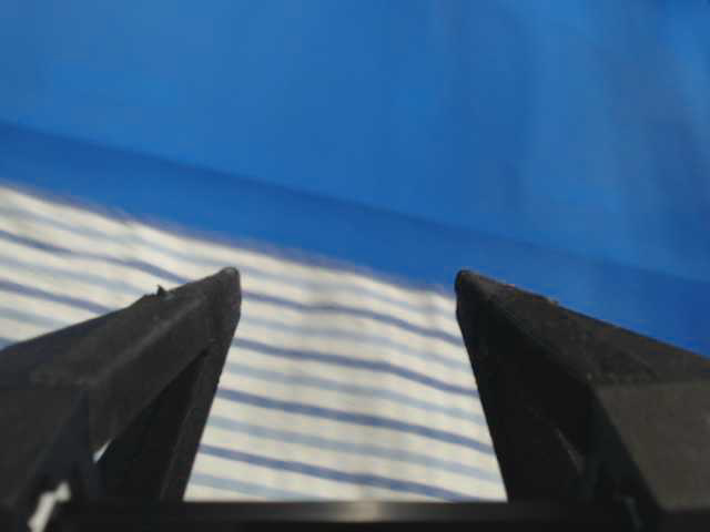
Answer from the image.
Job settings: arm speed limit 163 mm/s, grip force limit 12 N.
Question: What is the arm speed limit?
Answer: The arm speed limit is 163 mm/s.

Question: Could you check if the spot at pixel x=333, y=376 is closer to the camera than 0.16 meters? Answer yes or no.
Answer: no

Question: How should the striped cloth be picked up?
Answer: Pinch a fold or edge gently

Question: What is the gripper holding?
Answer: Nothing, the jaws are open

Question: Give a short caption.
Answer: Open gripper over striped and blue fabric

